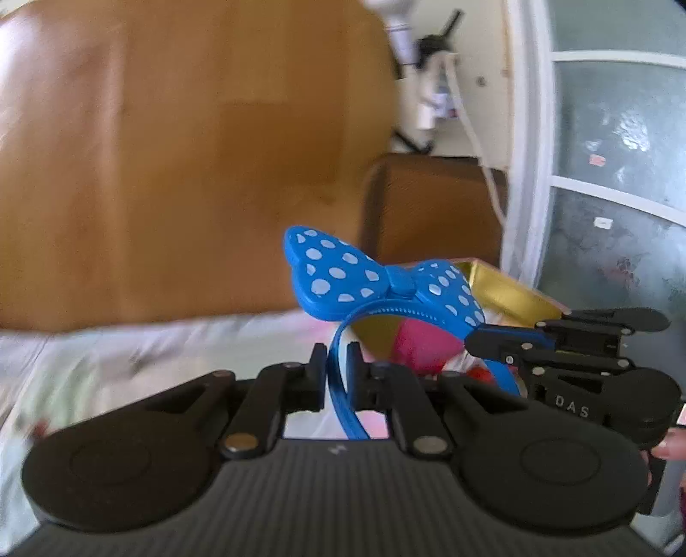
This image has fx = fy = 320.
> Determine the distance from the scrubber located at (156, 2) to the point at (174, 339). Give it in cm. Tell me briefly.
No scrubber in view, so I can't say.
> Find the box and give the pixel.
(510, 291)
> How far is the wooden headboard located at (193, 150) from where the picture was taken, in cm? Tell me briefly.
I'd say 36.9 centimeters.
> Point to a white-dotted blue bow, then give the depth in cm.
(377, 279), 19.1 centimeters
